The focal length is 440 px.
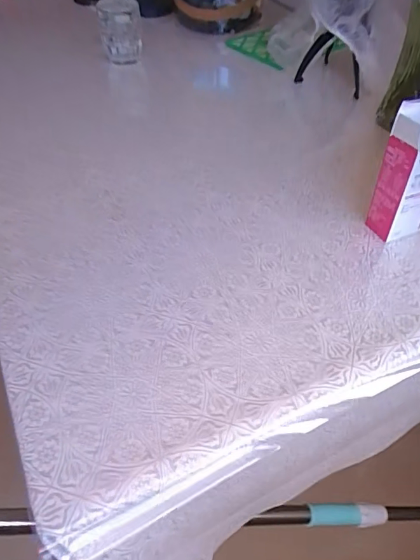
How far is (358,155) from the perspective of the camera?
0.66 m

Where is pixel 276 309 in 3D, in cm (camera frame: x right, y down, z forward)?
(6.8, 3.1, 44.4)

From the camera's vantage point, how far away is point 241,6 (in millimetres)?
911

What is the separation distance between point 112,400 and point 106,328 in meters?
0.08

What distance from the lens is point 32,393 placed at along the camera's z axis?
0.39 metres

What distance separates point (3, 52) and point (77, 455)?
0.89 m

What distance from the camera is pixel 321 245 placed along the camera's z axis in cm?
51.1

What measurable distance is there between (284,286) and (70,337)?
0.722 ft

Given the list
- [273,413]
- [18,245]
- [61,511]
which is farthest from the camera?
[18,245]

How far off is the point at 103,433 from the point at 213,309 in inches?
6.09

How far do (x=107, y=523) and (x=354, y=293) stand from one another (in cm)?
31.4

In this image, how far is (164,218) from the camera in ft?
1.81

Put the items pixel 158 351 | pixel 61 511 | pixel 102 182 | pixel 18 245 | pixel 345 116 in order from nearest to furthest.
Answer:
pixel 61 511 → pixel 158 351 → pixel 18 245 → pixel 102 182 → pixel 345 116

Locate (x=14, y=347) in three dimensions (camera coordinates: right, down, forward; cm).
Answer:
(-18.1, 6.3, 42.1)

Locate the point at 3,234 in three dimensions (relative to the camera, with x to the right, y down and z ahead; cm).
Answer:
(-24.2, -5.2, 53.4)

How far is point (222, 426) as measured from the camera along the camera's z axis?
35.9cm

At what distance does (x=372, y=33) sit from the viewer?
2.312ft

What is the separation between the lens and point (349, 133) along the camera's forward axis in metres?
0.71

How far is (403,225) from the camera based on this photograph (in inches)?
19.30

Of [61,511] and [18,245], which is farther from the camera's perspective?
[18,245]

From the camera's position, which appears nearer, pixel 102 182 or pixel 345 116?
pixel 102 182

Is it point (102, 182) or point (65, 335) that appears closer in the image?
point (65, 335)

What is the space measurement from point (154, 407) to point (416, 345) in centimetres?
24.9
